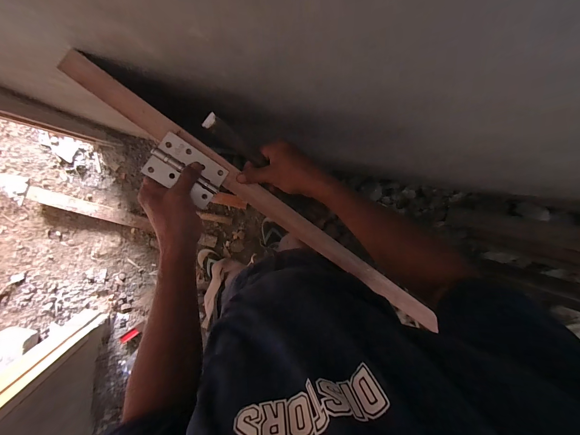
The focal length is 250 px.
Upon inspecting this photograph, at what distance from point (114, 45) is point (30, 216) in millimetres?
1310

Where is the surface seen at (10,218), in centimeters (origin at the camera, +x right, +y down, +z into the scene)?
(-126.3, 0.4, 113.2)

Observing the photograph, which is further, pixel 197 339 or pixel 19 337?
pixel 19 337

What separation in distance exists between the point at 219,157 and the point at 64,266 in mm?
1300

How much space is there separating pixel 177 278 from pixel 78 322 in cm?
119.7

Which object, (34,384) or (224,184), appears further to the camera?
(34,384)

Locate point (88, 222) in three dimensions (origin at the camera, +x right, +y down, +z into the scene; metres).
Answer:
(-0.939, 0.022, 1.169)

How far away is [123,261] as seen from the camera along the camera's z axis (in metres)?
1.24

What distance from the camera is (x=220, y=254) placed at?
4.294 feet

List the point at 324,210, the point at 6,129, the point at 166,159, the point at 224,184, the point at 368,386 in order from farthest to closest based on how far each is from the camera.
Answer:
the point at 6,129 → the point at 324,210 → the point at 224,184 → the point at 166,159 → the point at 368,386

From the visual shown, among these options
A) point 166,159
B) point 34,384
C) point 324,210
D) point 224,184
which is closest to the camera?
point 166,159

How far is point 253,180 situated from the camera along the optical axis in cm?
39.4

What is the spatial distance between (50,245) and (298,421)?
1494 mm

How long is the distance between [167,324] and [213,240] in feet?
3.07

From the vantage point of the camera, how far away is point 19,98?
643 mm

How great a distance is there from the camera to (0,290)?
3.814 ft

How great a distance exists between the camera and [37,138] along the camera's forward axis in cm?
110.7

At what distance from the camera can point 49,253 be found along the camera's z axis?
1.18 meters

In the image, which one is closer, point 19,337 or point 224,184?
point 224,184

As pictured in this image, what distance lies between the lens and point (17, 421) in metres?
0.75

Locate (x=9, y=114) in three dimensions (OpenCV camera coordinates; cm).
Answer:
(-68.3, -25.1, 60.9)

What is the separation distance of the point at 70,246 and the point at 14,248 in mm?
230

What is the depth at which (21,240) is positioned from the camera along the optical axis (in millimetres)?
1138
